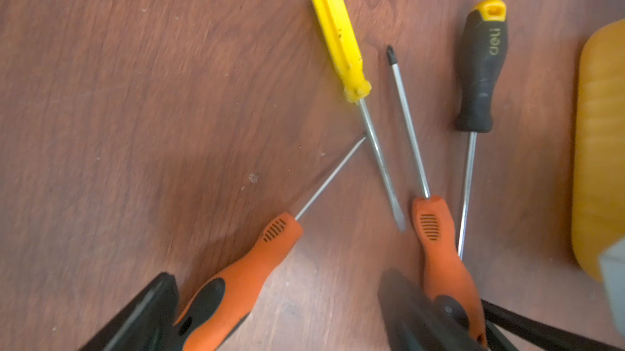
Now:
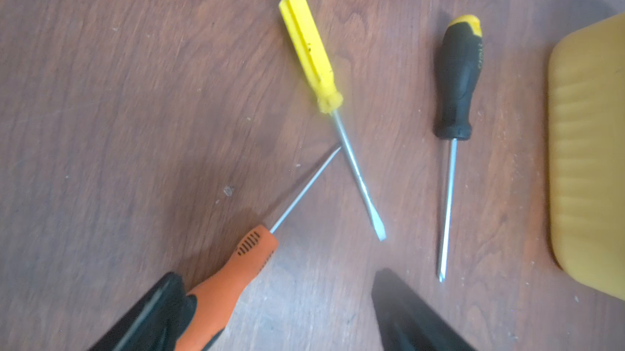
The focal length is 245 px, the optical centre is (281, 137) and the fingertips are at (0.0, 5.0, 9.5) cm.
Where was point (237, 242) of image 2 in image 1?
[263, 229]
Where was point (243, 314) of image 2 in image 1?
[265, 299]
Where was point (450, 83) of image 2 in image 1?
[469, 74]
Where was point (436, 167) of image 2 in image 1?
[457, 160]
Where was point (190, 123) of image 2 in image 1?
[217, 109]
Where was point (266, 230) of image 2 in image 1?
[292, 217]
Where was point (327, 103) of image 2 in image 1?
[355, 92]
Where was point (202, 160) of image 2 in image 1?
[228, 146]
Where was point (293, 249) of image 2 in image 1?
[315, 238]
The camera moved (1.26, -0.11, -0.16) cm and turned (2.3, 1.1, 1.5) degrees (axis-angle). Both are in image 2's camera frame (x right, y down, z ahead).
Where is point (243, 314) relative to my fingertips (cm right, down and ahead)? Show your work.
Match in image 1: (265, 299)
Lens distortion: small
Corrected for the turn = (265, 299) rotated by (-2.3, -1.1, -1.5) degrees = (264, 314)
Parallax in x = 264 − 243 = 21 px
Pixels from centre = 264 − 281 = -17 px
Depth = (focal length × move right − pixels from centre × move ahead) / parallax = (245 × 1.26 − (-17) × (-0.16)) / 21 = (308.7 − 2.72) / 21 = 305.98 / 21 = 14.6 cm
Right of the camera ≈ -2.2 cm
Down from the camera ≈ 9.9 cm
Offset = (right, down, depth) − fingertips = (-2.2, 9.9, 14.6) − (0.0, 5.0, 9.5) = (-2.2, 4.9, 5.1) cm
Between the fingers? no
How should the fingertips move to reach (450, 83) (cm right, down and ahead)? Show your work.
Match in image 1: (469, 74)
Lens distortion: small
Corrected for the turn = (469, 74) rotated by (-2.3, -1.1, -1.5) degrees = (458, 80)
Parallax in x = 458 − 450 = 8 px, too small to triangulate
Estimated depth ≈ 18.2 cm
Right of the camera ≈ 12.6 cm
Down from the camera ≈ -3.8 cm
Offset = (right, down, depth) − fingertips = (12.6, -3.8, 18.2) − (0.0, 5.0, 9.5) = (12.6, -8.8, 8.7) cm
Between the fingers? no
